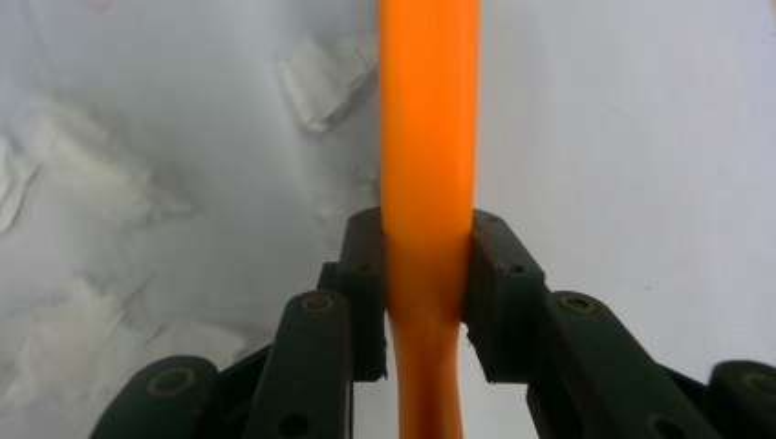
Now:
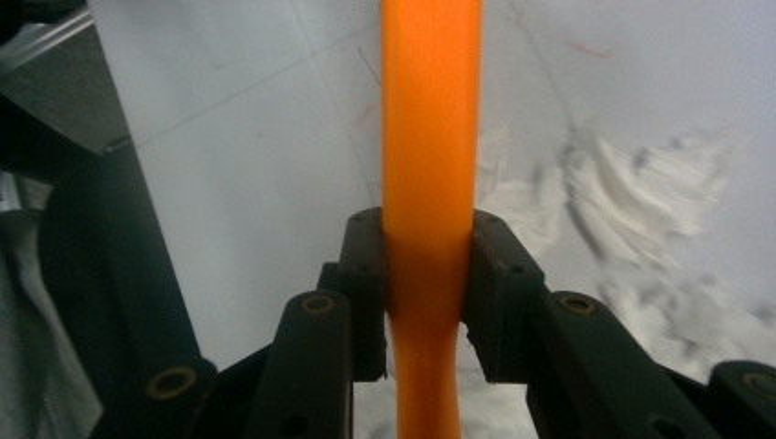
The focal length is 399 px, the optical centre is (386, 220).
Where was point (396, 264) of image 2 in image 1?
moved
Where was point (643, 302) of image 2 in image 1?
[92, 293]
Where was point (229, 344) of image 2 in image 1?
out of view
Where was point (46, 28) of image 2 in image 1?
out of view
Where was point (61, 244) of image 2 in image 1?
out of view
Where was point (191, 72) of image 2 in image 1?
out of view
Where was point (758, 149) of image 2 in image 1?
[238, 137]
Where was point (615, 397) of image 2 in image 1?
on the gripper
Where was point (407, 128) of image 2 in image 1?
moved
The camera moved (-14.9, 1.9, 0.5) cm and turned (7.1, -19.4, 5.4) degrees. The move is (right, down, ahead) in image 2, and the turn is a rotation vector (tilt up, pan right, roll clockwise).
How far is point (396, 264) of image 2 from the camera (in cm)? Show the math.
In image 1: it moved, so can't triangulate
Depth ~ 9.3 cm
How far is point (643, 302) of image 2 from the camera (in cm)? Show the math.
In image 1: (92, 293)
Lens distortion: small
Without the rotation = (92, 293) rotated by (-7.1, 19.4, -5.4) degrees = (267, 348)
Shift in x = 267 - 643 = -376 px
Pixels from centre = 267 - 386 = -119 px
Depth = (focal length * move right - pixels from centre * move ahead) / shift = (399 * (-14.9) - (-119) * 0.5) / (-376) = (-5945.1 - (-59.5)) / (-376) = -5885.6 / (-376) = 15.7 cm
